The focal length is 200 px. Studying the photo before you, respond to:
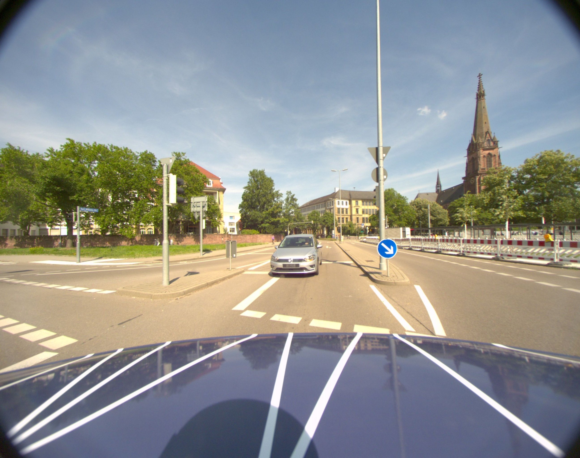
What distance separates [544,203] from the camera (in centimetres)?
4884

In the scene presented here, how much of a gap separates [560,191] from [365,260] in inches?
2663

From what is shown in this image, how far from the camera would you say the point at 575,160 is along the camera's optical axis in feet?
138

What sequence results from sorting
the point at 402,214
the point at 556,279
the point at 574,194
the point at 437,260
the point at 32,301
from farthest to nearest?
the point at 402,214 > the point at 574,194 > the point at 437,260 > the point at 556,279 > the point at 32,301

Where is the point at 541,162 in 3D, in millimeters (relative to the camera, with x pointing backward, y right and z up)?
(-48543, 59597, 16360)

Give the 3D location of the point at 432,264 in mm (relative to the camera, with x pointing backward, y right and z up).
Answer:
(-9759, 6769, -1606)

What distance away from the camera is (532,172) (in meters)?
48.5

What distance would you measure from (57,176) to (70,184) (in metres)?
2.29

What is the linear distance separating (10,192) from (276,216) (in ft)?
157

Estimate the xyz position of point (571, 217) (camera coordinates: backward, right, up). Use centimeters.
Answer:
(-4571, 6296, 315)

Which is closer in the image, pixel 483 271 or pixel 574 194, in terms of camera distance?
pixel 483 271

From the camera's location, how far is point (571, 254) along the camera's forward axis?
51.1ft

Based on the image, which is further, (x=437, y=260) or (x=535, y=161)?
(x=535, y=161)

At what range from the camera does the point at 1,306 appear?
509cm

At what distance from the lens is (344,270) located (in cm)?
878

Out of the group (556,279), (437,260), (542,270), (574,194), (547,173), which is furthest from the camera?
(547,173)

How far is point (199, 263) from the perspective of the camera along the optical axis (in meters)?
14.0

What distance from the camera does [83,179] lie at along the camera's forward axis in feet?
79.8

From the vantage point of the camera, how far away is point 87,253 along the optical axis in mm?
17633

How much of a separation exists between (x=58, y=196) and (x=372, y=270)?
1198 inches

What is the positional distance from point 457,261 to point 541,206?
59046 millimetres

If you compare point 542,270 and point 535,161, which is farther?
point 535,161

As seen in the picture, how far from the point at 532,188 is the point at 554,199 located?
4.42m
